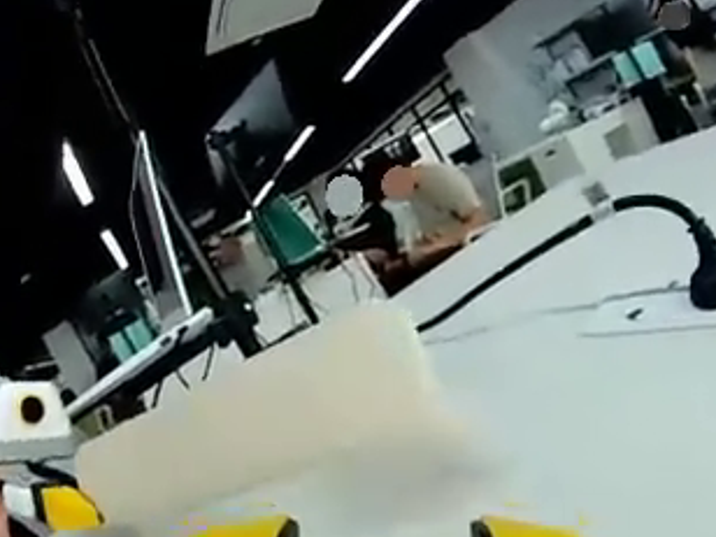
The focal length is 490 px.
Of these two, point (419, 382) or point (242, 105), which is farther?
point (242, 105)

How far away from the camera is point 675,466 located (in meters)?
0.127

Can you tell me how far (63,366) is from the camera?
4.792 meters

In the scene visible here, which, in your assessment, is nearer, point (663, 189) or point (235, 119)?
point (663, 189)

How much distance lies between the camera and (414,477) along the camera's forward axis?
221 mm

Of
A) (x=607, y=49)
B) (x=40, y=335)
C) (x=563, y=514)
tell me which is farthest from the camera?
(x=40, y=335)

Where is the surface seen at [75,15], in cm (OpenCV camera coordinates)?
(-32.9, -29.7, 44.4)

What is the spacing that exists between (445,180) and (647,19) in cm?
234.3

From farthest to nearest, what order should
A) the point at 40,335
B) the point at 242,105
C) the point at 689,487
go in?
the point at 40,335 > the point at 242,105 > the point at 689,487

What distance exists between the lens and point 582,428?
181 millimetres

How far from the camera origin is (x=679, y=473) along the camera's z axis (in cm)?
12.3

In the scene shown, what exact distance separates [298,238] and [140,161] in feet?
3.971

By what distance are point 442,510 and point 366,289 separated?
1.869m

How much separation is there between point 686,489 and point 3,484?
397mm

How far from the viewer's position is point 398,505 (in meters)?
0.204

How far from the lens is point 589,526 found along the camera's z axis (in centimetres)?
12.8

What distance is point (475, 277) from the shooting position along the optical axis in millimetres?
564

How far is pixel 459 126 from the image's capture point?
5.487 m

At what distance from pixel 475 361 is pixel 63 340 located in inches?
227.12

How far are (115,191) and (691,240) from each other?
5493 millimetres

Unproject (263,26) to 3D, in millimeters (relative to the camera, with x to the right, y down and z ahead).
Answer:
(-707, -1782, 3260)

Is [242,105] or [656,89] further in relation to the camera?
[656,89]

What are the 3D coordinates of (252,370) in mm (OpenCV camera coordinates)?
(-50, 47, 224)
